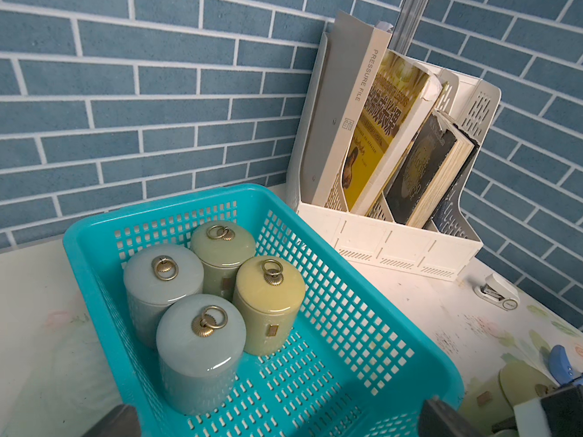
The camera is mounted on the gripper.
The displacement from the fingertips to the turquoise basket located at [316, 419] in the end-effector frame is 2 inches to the right, 9 inches down and 6 inches forward.
From the fingertips, the distance to the olive-green canister located at [221, 240] comes to 11 inches.
To grasp the grey canister located at [162, 273], the jaws have to slide left.
